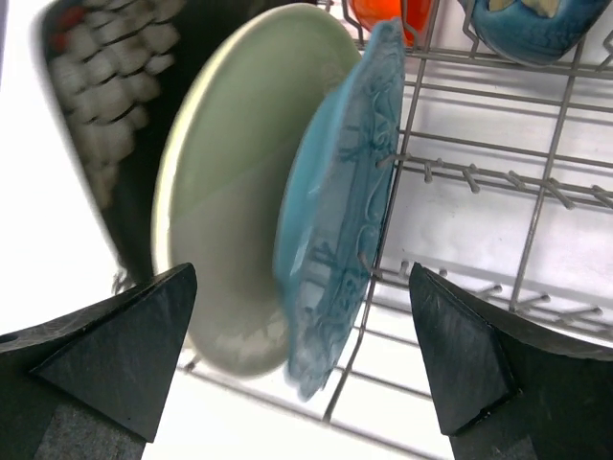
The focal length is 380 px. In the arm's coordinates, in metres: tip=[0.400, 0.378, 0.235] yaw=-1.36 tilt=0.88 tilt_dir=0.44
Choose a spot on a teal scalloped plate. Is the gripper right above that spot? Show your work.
Teal scalloped plate: at (337, 191)
Going straight down, the gripper lands at: (311, 270)
Gap right in the image ~ 0.009 m
Gap up in the image ~ 0.035 m
Image right, in the arm's axes = (cos(yaw), sin(yaw)) = (cos(-1.36), sin(-1.36)) = (0.209, -0.978)
Image up, in the arm's axes = (-sin(yaw), cos(yaw)) = (0.978, 0.209)
Move = gap right * image right + gap up * image up = 0.009 * (0.209, -0.978) + 0.035 * (0.978, 0.209) = (0.036, -0.001) m
Target = tip + move = (0.400, 0.378) + (0.036, -0.001) = (0.436, 0.377) m
Distance to move = sqrt(0.036**2 + (-0.001)**2) = 0.036 m
Lined up (within 0.02 m)? 0.036 >= 0.02, so no
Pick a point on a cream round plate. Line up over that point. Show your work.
Cream round plate: at (254, 98)
Going straight down, the gripper lands at: (311, 270)
Gap right in the image ~ -0.025 m
Gap up in the image ~ 0.076 m
Image right, in the arm's axes = (cos(yaw), sin(yaw)) = (cos(-1.36), sin(-1.36)) = (0.209, -0.978)
Image up, in the arm's axes = (-sin(yaw), cos(yaw)) = (0.978, 0.209)
Move = gap right * image right + gap up * image up = -0.025 * (0.209, -0.978) + 0.076 * (0.978, 0.209) = (0.069, 0.040) m
Target = tip + move = (0.400, 0.378) + (0.069, 0.040) = (0.469, 0.418) m
Distance to move = sqrt(0.069**2 + 0.040**2) = 0.080 m
Lined up before moving (within 0.02 m)? 0.080 >= 0.02, so no
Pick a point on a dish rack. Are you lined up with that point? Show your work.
Dish rack: at (501, 201)
Going straight down, the gripper lands at: (311, 270)
Gap right in the image ~ 0.108 m
Gap up in the image ~ 0.036 m
Image right, in the arm's axes = (cos(yaw), sin(yaw)) = (cos(-1.36), sin(-1.36)) = (0.209, -0.978)
Image up, in the arm's axes = (-sin(yaw), cos(yaw)) = (0.978, 0.209)
Move = gap right * image right + gap up * image up = 0.108 * (0.209, -0.978) + 0.036 * (0.978, 0.209) = (0.058, -0.098) m
Target = tip + move = (0.400, 0.378) + (0.058, -0.098) = (0.458, 0.280) m
Distance to move = sqrt(0.058**2 + (-0.098)**2) = 0.114 m
Lined up (within 0.02 m)? 0.114 >= 0.02, so no
